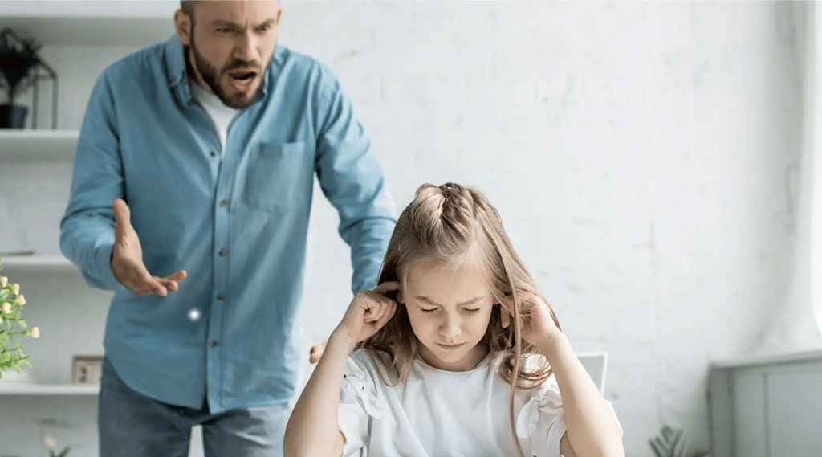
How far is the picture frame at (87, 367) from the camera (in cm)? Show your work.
Edge pixels: (71, 369), (101, 369)
Actual size ~ 8.4 cm
Size in the image = 101 - 71 = 30 px
Focal length ~ 1010 px
Depth = focal length * actual size / size in the image = 1010 * 8.4 / 30 = 282.8 cm
